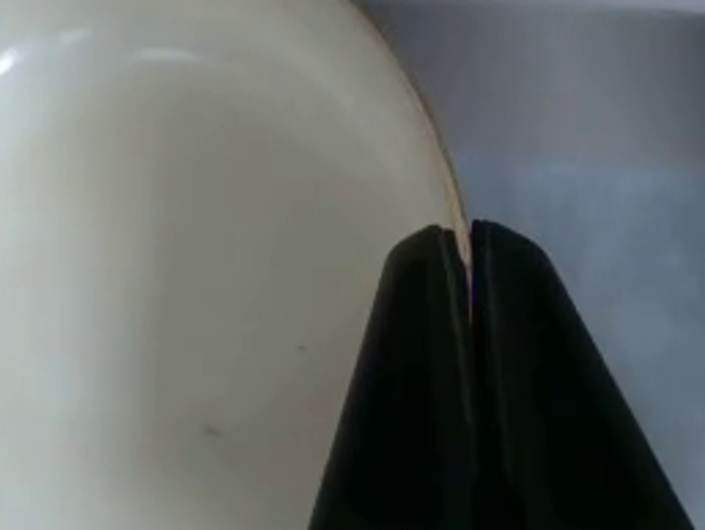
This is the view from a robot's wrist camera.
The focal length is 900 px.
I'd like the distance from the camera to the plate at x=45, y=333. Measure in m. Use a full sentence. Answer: The plate at x=45, y=333 lies at roughly 0.189 m from the camera.
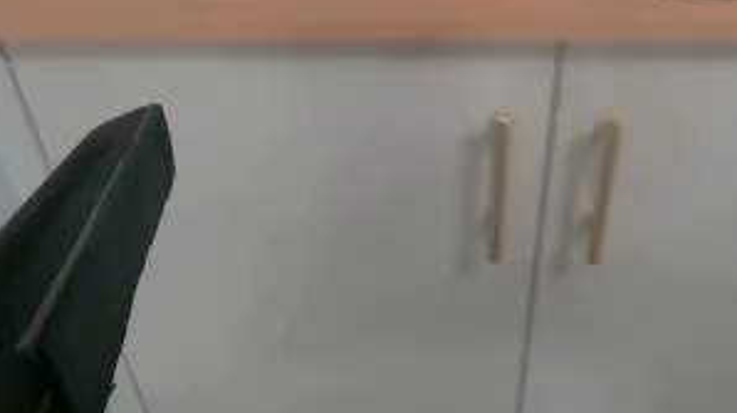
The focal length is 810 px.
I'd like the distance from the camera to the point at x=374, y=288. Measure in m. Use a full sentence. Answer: The point at x=374, y=288 lies at roughly 0.691 m from the camera.
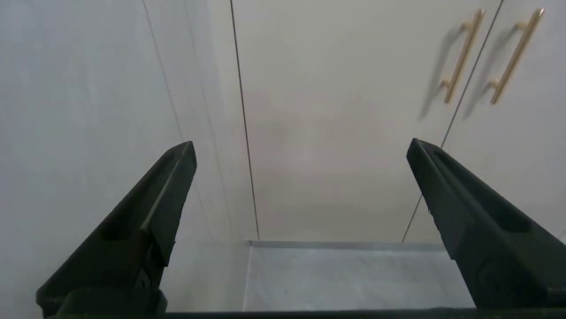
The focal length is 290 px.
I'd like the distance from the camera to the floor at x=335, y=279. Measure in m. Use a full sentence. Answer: The floor at x=335, y=279 lies at roughly 0.797 m from the camera.
